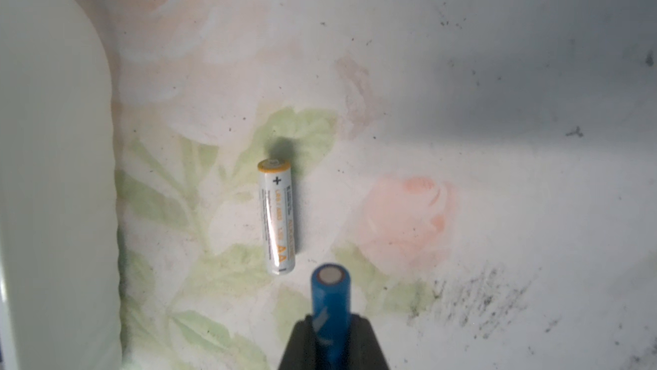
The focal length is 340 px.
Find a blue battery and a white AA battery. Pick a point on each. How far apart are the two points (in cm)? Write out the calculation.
Blue battery: pixel (330, 276), depth ≈ 8.7 cm
White AA battery: pixel (274, 169), depth ≈ 14.0 cm
Difference in the image plane ≈ 3.1 cm
Depth difference = 14.0 − 8.7 = 5.3 cm
Distance = √(difference in the image plane² + depth difference²) = √(3.1² + 5.3²) = 6.1 cm
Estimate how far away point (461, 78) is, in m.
0.131
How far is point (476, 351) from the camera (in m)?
0.163
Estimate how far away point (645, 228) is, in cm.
13.5
